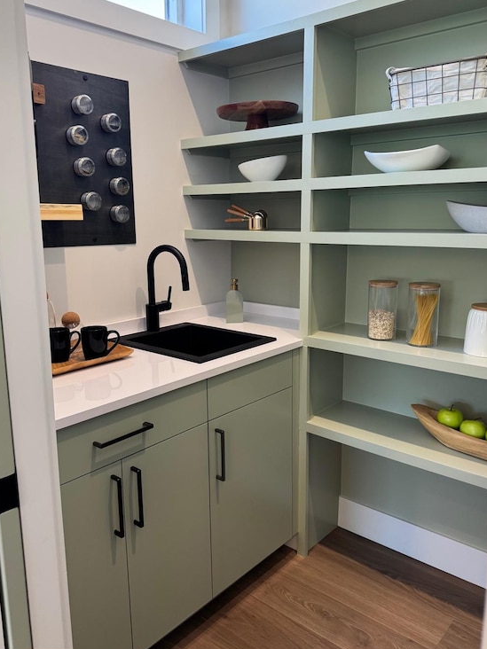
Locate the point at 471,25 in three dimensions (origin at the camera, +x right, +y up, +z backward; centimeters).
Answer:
(79, 104, -187)

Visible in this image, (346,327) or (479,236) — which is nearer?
(479,236)

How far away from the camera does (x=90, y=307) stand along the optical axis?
213 centimetres

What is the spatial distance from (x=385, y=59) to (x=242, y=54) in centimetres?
61

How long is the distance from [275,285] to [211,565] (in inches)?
49.0

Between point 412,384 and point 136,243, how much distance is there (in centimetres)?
128

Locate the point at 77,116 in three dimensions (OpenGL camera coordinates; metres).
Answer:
(-0.61, 0.77, -1.98)

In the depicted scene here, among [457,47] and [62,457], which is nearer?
[62,457]

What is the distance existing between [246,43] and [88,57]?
2.03ft

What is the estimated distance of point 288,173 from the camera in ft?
7.95

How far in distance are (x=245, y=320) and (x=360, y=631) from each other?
131cm

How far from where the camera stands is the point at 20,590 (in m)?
1.02

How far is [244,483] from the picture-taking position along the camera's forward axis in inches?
79.2

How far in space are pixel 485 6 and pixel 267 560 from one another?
7.34 ft

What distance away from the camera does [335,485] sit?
98.2 inches

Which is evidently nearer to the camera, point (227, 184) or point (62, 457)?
point (62, 457)

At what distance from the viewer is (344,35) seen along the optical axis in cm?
208

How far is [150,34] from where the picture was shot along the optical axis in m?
2.18

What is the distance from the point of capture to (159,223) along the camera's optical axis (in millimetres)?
2345

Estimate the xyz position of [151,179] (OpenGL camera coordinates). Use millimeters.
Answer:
(-392, 616, -2284)

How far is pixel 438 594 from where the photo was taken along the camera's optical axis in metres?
2.11

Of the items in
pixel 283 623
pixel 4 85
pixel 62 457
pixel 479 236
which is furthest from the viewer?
pixel 283 623

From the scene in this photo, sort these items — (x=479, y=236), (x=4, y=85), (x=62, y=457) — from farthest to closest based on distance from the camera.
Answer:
1. (x=479, y=236)
2. (x=62, y=457)
3. (x=4, y=85)
